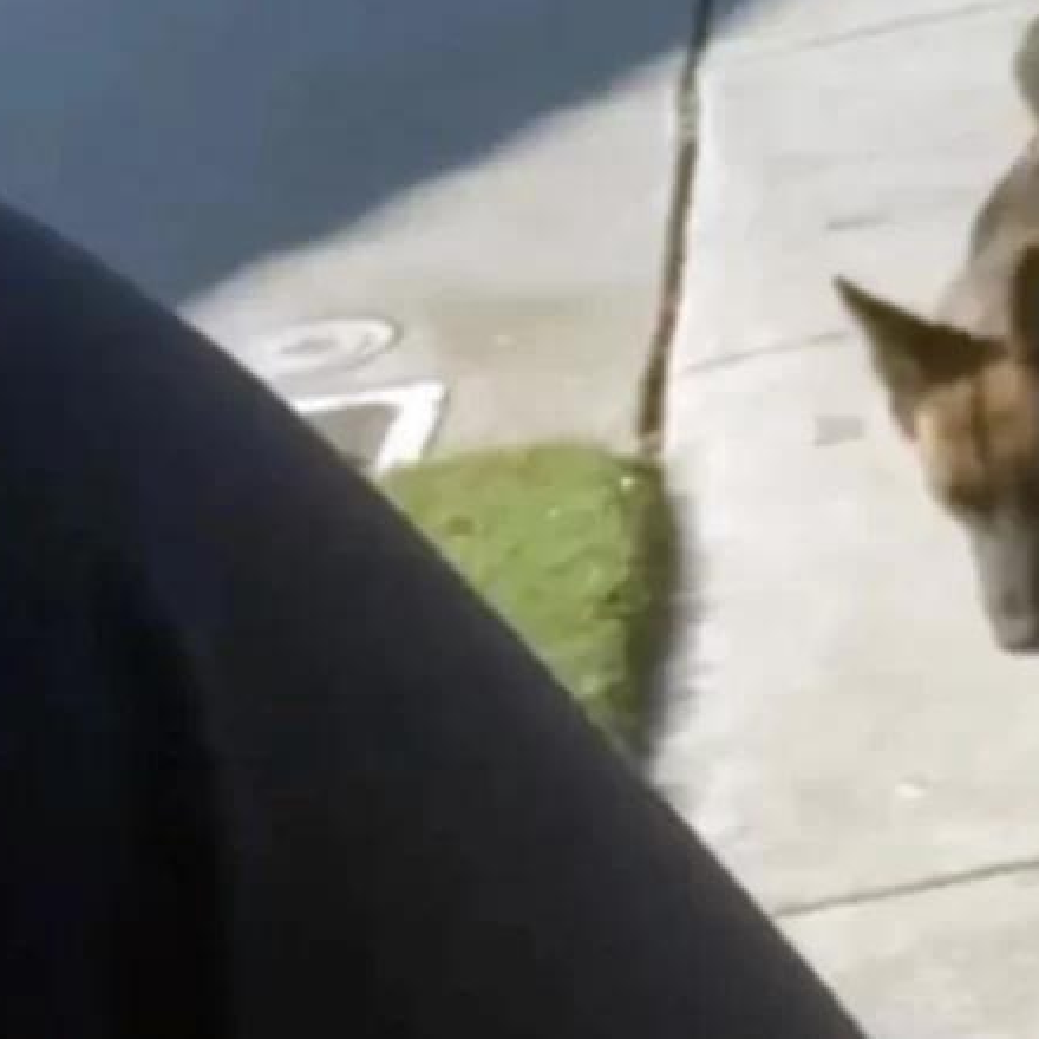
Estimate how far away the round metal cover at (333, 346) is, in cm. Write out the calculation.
Edges: (248, 354), (401, 332)
Actual size ≈ 29.4 cm
Size in pixels = √((401 - 248)² + (354 - 332)²) = 155 px
Focal length ≈ 3470 px
Distance = focal length × actual size / size in pixels = 3470 × 29.4 / 155 = 658.2 cm
